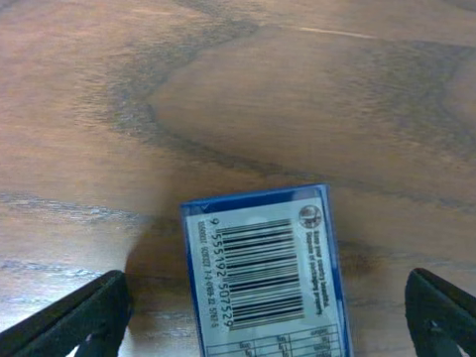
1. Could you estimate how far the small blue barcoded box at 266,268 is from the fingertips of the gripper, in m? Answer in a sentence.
Measured from the fingertips, the small blue barcoded box at 266,268 is 0.018 metres away.
